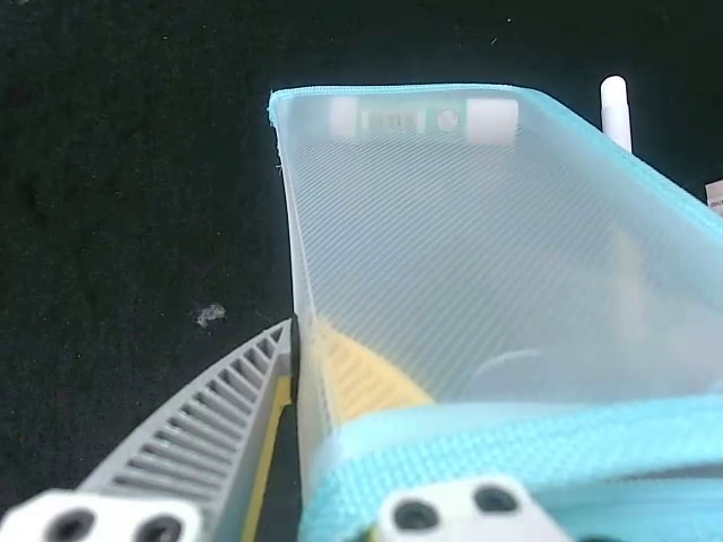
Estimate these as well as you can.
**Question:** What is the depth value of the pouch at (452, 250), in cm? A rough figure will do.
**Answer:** It's 20 centimetres away.

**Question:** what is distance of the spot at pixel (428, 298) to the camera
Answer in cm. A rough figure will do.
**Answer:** Close to 19 centimetres.

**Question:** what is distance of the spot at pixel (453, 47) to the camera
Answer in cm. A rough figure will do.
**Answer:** Close to 24 centimetres.

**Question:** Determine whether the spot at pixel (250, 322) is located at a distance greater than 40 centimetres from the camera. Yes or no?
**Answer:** No.

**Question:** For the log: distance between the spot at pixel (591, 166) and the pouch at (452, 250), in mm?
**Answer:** Best guess: 74 millimetres.

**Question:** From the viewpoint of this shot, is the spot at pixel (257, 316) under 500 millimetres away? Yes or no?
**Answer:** Yes.

